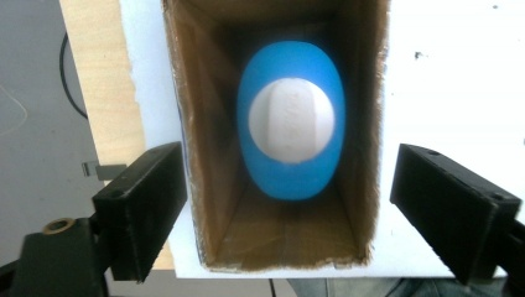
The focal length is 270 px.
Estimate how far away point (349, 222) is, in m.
0.18
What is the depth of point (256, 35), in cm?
27.5
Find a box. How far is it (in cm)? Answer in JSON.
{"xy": [261, 233], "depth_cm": 18.8}
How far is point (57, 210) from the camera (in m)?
1.23
